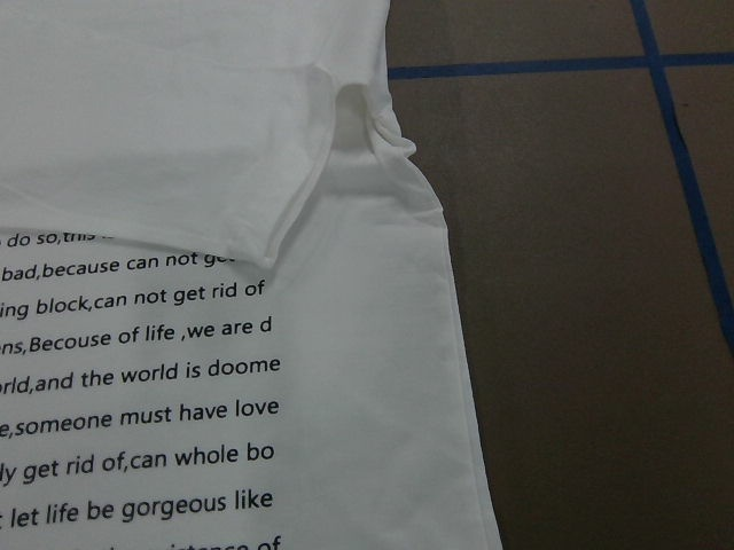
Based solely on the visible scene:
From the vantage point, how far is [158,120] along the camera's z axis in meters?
0.349

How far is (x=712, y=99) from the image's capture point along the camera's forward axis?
348 mm

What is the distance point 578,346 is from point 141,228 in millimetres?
262

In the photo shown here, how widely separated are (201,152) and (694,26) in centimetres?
35.1

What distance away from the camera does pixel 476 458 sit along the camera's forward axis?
0.269 m

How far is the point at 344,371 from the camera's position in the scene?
28.8 centimetres

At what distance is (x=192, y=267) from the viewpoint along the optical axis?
0.313 metres

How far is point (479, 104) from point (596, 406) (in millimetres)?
202

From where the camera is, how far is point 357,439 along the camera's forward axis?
0.274 meters

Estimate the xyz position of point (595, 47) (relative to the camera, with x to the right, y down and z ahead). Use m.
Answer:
(0.157, -0.157, 0.367)

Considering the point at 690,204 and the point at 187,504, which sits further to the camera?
the point at 690,204

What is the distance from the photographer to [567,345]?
0.290 meters

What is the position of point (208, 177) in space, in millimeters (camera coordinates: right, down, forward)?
(-100, -60, 330)

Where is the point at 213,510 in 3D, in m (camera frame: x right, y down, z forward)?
(-0.077, 0.118, 0.264)

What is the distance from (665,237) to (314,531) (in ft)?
0.835

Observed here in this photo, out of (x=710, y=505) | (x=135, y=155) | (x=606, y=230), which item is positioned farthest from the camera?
(x=135, y=155)

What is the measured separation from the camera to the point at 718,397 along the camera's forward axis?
27.7 cm

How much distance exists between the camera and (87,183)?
13.10 inches

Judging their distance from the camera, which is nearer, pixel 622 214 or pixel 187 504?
pixel 187 504

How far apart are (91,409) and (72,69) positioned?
0.788 ft

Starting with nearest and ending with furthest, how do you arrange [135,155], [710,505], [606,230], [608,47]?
[710,505] < [606,230] < [135,155] < [608,47]

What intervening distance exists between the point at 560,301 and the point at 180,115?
26.7 cm

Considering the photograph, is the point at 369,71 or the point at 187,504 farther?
the point at 369,71
